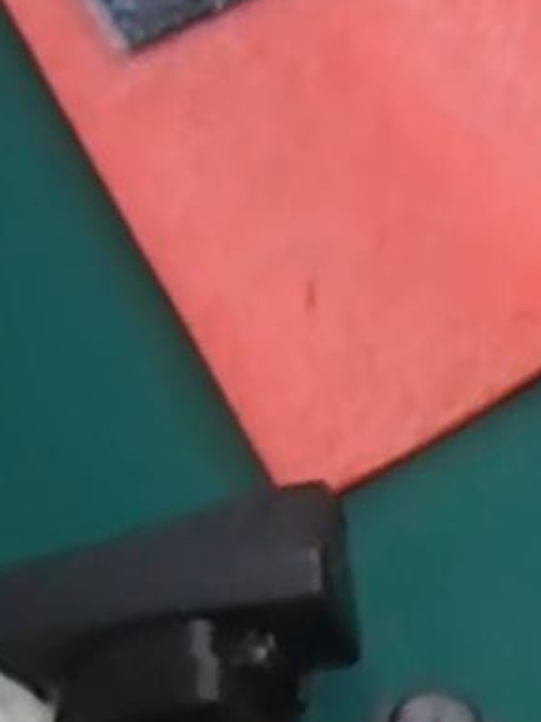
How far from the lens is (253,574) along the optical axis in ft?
0.84

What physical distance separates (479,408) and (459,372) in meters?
0.01

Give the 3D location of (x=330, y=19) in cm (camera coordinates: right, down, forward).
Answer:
(1.7, -10.0, 39.5)

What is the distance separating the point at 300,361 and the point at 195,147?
74 mm

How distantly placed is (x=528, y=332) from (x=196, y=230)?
3.60 inches

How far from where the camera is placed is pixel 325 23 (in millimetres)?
395

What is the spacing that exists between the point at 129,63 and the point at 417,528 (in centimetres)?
16.7

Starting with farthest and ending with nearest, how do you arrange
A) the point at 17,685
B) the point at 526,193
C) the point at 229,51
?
the point at 229,51 > the point at 526,193 > the point at 17,685

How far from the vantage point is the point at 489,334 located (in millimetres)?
343

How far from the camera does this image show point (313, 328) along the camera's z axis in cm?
35.3

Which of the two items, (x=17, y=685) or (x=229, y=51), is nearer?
(x=17, y=685)

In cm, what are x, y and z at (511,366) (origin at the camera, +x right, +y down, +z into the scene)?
(6.0, 0.1, 34.0)

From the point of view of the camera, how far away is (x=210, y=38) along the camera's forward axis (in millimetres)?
403

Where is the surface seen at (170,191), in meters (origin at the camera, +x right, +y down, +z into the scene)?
(-0.027, -0.046, 0.370)

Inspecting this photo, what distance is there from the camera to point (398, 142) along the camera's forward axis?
0.38 m

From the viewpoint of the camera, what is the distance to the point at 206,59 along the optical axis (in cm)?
40.0

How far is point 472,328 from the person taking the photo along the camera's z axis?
0.34 m

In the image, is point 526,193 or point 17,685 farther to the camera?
point 526,193

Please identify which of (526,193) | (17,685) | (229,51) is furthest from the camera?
(229,51)

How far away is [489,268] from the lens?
13.88 inches

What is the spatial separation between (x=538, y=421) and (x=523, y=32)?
122mm

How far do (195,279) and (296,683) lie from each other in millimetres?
124
